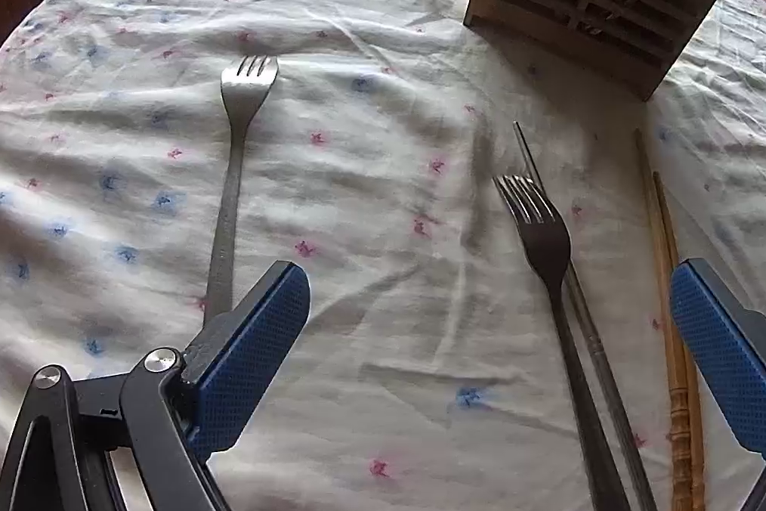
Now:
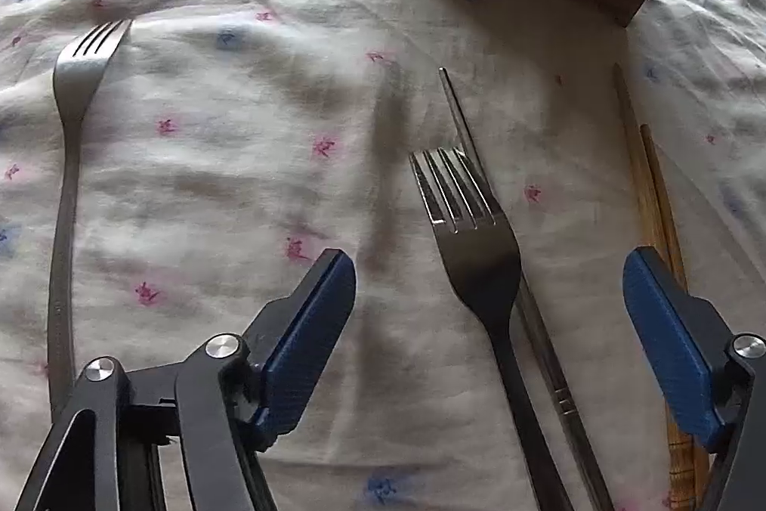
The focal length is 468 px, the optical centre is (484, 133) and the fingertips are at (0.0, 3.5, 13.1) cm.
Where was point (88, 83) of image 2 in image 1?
[253, 99]
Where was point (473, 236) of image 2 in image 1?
[543, 231]
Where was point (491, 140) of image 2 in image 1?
[548, 173]
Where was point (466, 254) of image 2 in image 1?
[538, 242]
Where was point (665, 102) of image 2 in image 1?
[672, 158]
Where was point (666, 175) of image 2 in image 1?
[671, 208]
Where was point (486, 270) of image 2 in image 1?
[550, 254]
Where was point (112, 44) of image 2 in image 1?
[271, 74]
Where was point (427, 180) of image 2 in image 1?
[509, 193]
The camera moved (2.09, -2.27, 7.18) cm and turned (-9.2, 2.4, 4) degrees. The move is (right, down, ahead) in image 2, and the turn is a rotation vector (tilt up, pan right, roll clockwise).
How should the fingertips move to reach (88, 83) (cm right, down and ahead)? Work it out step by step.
Match in image 1: (253, 99)
Lens distortion: too large to triangulate
Estimated depth ≈ 12.1 cm
Right of the camera ≈ -14.2 cm
Down from the camera ≈ -1.8 cm
Offset = (right, down, depth) - fingertips = (-14.2, -1.8, 12.1) - (0.0, 3.5, 13.1) = (-14.2, -5.3, -1.0) cm
If I closed now, would that point be between the fingertips? no
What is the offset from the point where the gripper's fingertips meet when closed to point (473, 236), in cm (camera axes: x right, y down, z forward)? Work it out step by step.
Match in image 1: (543, 231)
Lens distortion: small
Corrected for the turn = (543, 231) rotated by (9.2, -2.4, -4) degrees = (526, 151)
Disparity in y = 151 - 236 = -85 px
Pixels from centre = 151 - 133 = 18 px
Depth = (focal length * move down - pixels from centre * move ahead) / disparity = (468 * (-2.27) - 18 * 7.18) / (-85) = (-1062.36 - 129.24) / (-85) = -1191.6 / (-85) = 14.0 cm
Right of the camera = (x - centre x) * depth / focal length = (473 - 484) * 14.0 / 468 = -0.3 cm
Down from the camera = (y - centre y) * depth / focal length = (236 - 133) * 14.0 / 468 = 3.1 cm
Offset = (right, down, depth) - fingertips = (-0.3, 3.1, 14.0) - (0.0, 3.5, 13.1) = (-0.3, -0.4, 0.9) cm
If I closed now, would that point be between the fingertips? maybe
